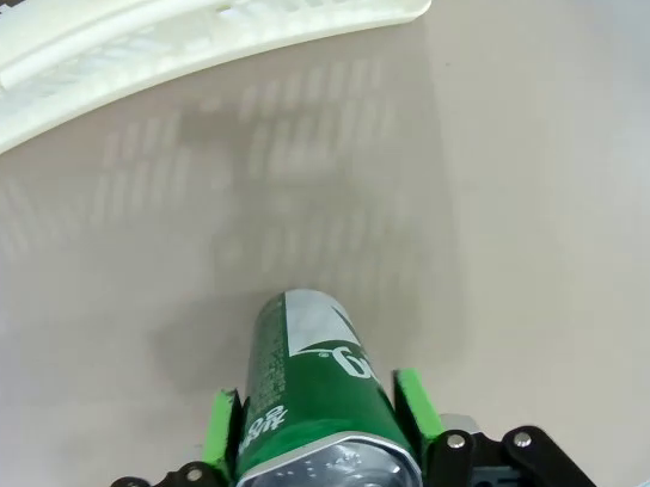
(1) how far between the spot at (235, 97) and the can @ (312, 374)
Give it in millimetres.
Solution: 145 millimetres.
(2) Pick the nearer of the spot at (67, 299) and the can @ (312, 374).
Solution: The can @ (312, 374).
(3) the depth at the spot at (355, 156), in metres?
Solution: 0.218 metres.
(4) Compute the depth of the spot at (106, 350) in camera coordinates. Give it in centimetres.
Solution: 22.0 centimetres.
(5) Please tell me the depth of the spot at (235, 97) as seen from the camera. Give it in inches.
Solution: 8.1 inches.
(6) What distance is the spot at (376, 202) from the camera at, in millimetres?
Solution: 223 millimetres.
